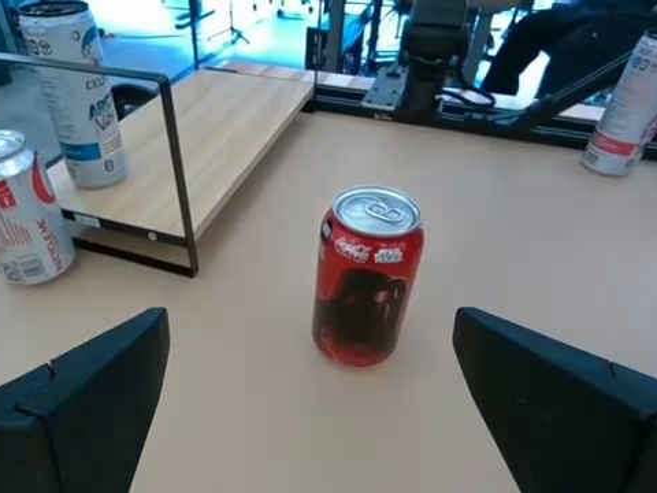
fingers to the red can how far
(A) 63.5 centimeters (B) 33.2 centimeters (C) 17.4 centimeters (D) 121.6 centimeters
C
